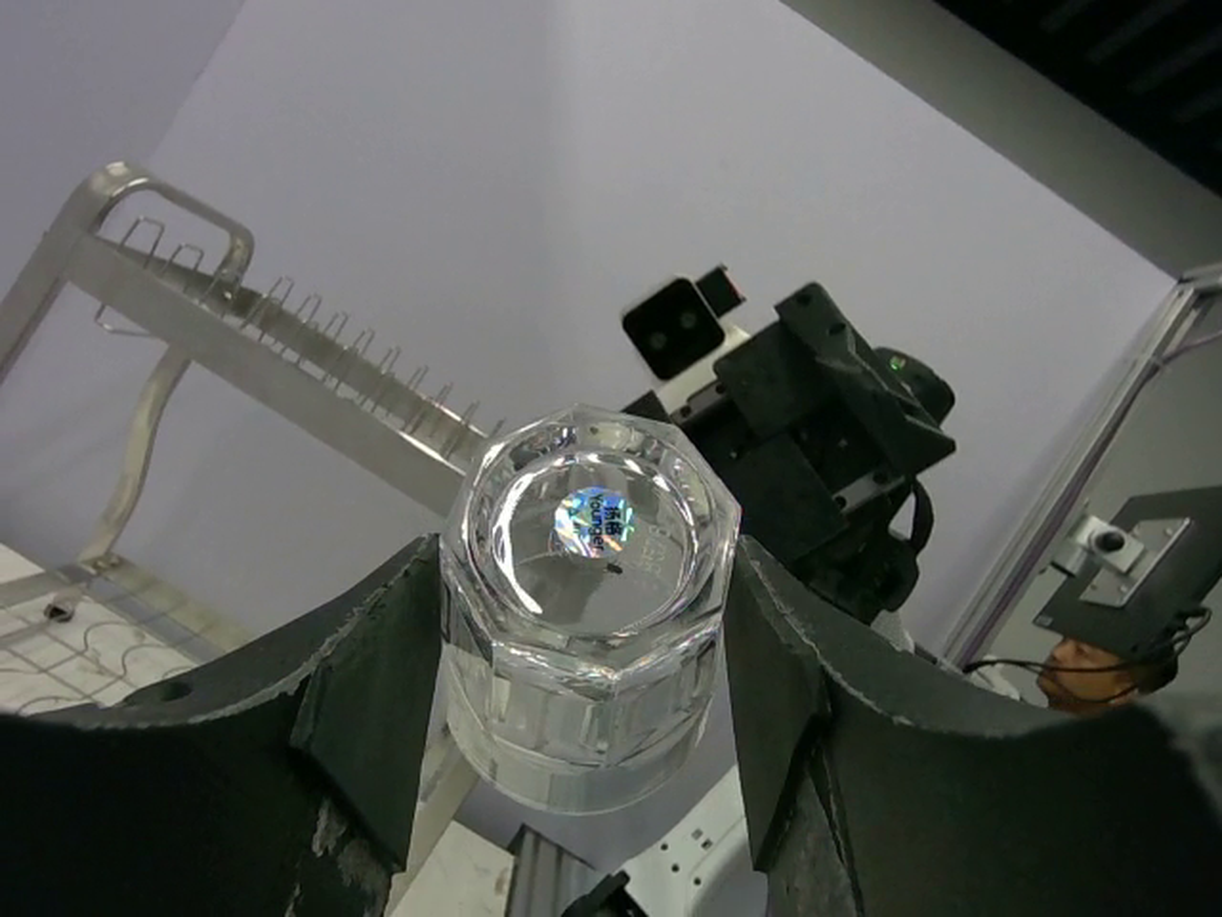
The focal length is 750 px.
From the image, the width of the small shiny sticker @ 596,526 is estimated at 1.3 centimetres.
